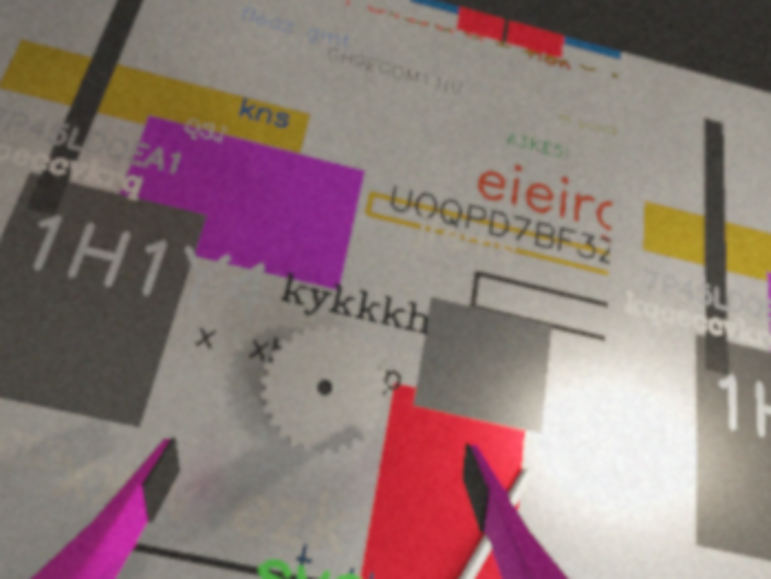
The driver bit closer than 4 cm to the fingertips? no
Is point (x=743, y=282) found on the right side of the jaws from the camera's view? yes
Estimate the left/right move needed to align the gripper with the gear. Reply in plain English. The off-center distance of the gear from the gripper centerline is 0.9 cm to the left.
Compute the distance along the gripper's forward axis from the finger tips to the gear. Reply in plain English. Depth-wise, along the approach, the gear lies in front of the fingers by 3.4 cm.
Along the approach vector, what's the offset from the TCP to point (x=743, y=282)? Reply in plain English. Along the tool axis, point (x=743, y=282) sits beyond the tool tip by 11.5 cm.
